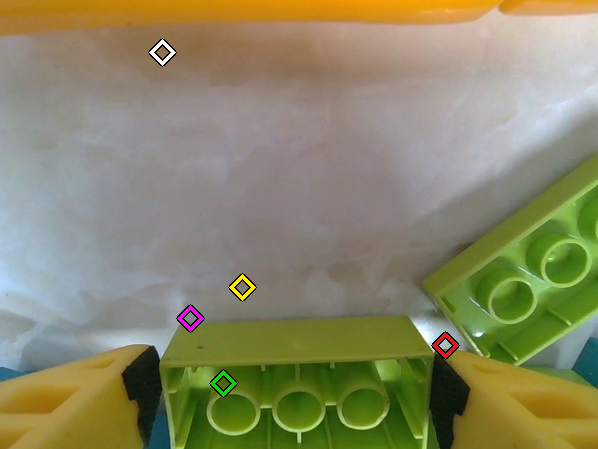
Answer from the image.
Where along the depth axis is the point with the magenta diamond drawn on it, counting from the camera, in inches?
4.2 inches
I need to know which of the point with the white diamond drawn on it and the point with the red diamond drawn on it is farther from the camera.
The point with the red diamond drawn on it
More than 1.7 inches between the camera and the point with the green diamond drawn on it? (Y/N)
Y
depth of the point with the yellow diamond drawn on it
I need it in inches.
4.2 inches
